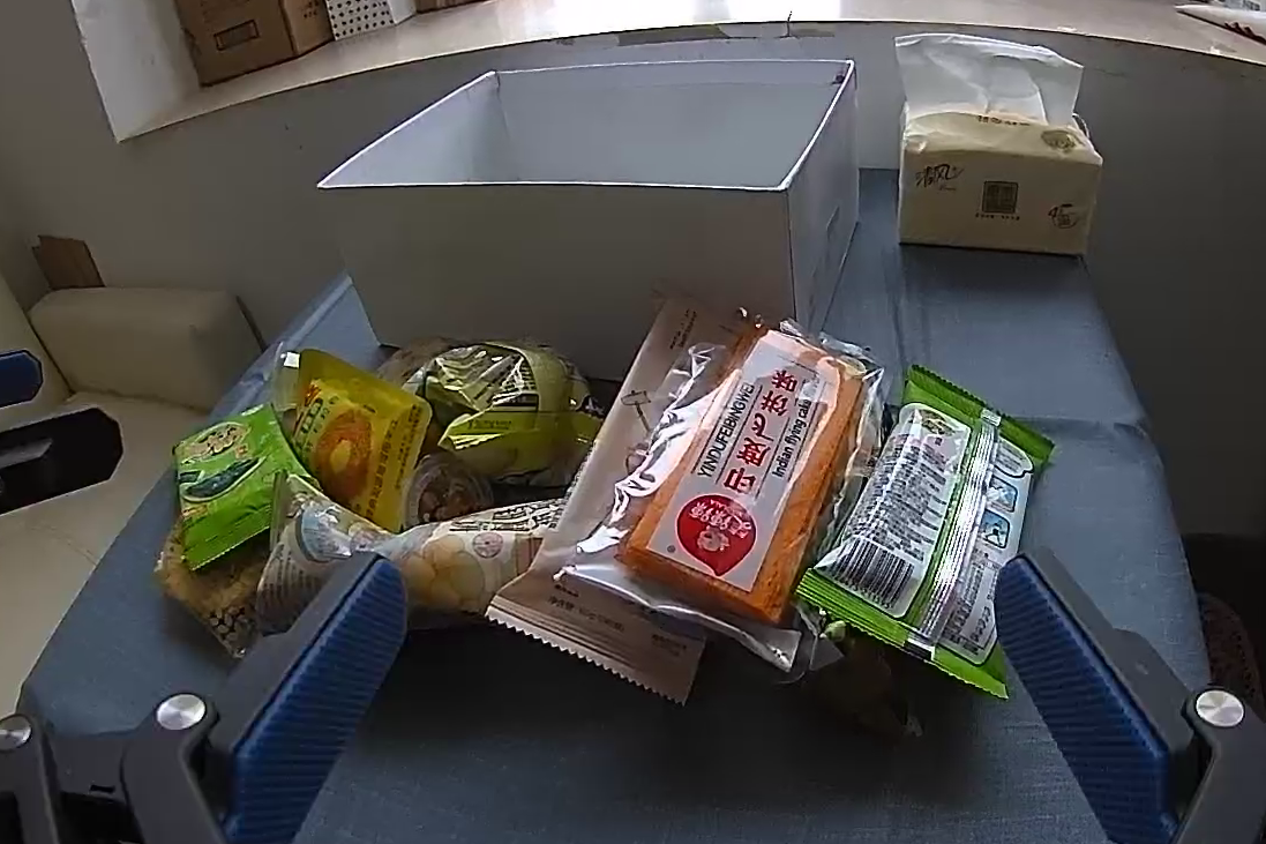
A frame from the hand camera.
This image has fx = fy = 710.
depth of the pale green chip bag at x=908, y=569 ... 22.2 centimeters
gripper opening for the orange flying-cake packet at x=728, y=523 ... 5.4 centimeters
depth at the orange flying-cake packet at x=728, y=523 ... 23.3 centimeters
